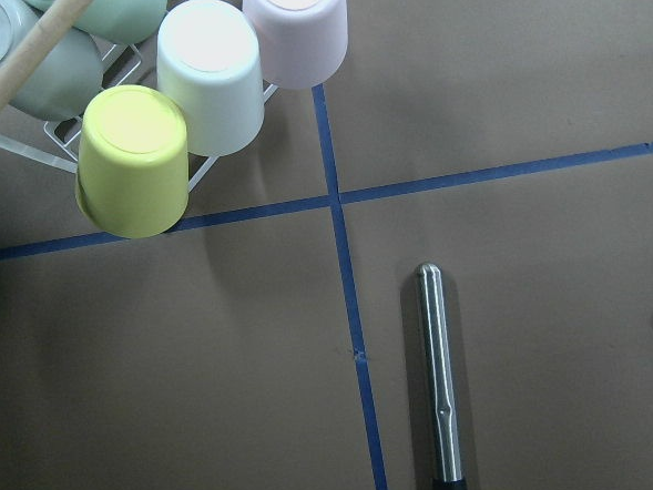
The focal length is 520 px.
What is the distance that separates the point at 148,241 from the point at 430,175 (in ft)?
0.81

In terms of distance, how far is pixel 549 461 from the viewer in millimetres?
424

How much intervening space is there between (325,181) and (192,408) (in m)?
0.22

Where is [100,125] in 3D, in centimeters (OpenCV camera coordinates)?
(-12.5, -6.6, 28.3)

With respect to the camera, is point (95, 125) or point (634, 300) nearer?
point (95, 125)

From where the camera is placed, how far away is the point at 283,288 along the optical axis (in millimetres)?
436

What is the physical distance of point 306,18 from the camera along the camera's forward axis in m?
0.29

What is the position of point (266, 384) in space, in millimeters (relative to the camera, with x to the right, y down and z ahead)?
(-50, 117, 432)

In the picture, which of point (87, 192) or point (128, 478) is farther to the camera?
point (128, 478)

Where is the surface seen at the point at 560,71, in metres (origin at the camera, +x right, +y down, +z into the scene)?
(0.198, -0.147, 0.440)

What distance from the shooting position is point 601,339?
428 millimetres

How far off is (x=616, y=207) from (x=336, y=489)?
0.33m

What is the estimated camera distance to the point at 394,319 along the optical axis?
0.43m

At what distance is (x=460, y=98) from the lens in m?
0.44

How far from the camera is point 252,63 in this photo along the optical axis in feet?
0.98

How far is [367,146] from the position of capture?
44.0cm

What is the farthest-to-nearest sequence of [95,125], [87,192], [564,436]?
[564,436] > [87,192] > [95,125]

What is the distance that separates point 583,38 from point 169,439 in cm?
48.8

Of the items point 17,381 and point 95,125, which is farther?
point 17,381

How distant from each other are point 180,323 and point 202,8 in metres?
0.25

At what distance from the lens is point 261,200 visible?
1.443 ft

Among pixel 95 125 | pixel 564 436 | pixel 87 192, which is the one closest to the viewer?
pixel 95 125

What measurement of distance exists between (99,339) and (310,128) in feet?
0.84
